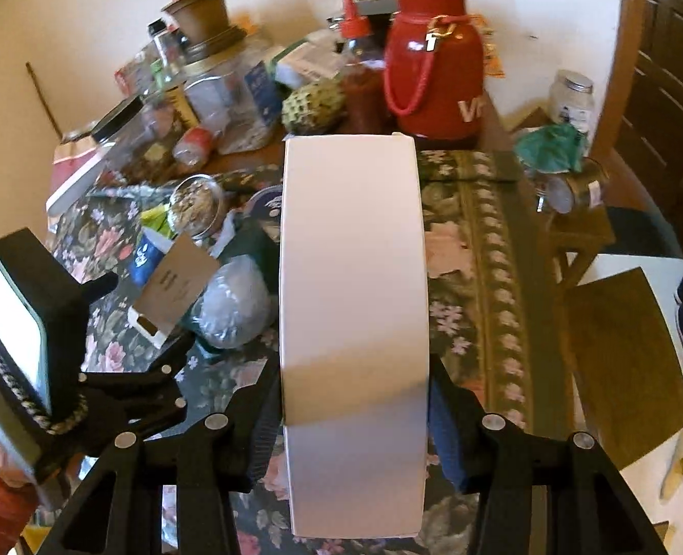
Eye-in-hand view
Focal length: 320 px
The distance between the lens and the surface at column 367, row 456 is 9.0 cm.
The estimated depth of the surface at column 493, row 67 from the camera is 41.7 cm.
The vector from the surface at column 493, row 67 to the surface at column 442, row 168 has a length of 33.6 cm.
